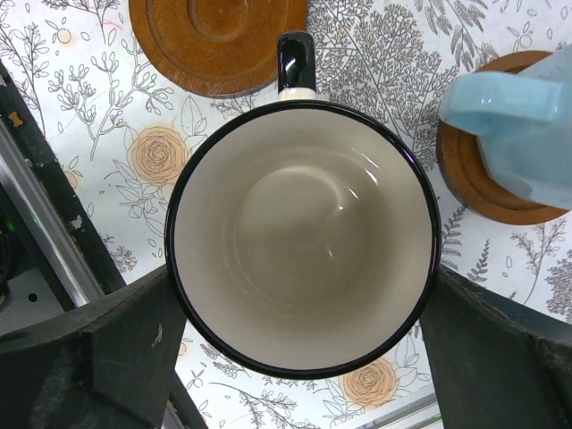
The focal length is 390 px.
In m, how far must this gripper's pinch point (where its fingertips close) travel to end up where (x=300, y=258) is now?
0.006

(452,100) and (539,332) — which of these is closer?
(539,332)

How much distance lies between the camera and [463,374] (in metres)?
0.10

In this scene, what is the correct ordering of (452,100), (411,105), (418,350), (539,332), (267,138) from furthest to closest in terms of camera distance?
(418,350) → (411,105) → (452,100) → (267,138) → (539,332)

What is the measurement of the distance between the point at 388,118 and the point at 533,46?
0.10m

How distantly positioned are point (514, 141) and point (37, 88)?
289mm

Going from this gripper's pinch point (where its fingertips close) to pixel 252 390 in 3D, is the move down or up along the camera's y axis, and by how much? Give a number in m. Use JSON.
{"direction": "down", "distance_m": 0.108}

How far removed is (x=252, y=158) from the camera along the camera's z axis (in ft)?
0.44

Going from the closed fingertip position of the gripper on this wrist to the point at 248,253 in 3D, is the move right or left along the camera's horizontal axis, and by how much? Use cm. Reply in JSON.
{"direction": "left", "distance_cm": 2.0}

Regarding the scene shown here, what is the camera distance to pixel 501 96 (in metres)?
0.14

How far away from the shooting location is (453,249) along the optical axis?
0.856 feet

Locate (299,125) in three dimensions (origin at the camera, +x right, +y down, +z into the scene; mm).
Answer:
(5, -29, 125)

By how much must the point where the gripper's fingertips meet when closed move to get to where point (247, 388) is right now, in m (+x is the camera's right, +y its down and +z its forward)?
(-0.034, 0.107, 0.132)

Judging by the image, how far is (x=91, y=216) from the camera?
27.1 centimetres

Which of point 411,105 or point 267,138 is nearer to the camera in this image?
point 267,138

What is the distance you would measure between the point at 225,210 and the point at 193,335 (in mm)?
172

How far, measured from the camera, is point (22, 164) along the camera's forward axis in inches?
11.20

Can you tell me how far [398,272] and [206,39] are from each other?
0.638ft

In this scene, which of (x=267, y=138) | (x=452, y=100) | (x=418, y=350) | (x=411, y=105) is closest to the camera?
(x=267, y=138)

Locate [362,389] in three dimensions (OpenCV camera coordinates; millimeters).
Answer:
(56, 127, 277)

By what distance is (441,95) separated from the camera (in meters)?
0.25

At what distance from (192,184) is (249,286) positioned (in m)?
0.04

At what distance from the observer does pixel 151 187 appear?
267mm

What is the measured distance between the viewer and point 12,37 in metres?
0.26

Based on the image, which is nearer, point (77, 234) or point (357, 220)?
point (357, 220)

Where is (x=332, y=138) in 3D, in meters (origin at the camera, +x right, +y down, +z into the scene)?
(0.015, -0.025, 0.128)

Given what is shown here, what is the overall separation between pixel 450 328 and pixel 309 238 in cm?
5.7
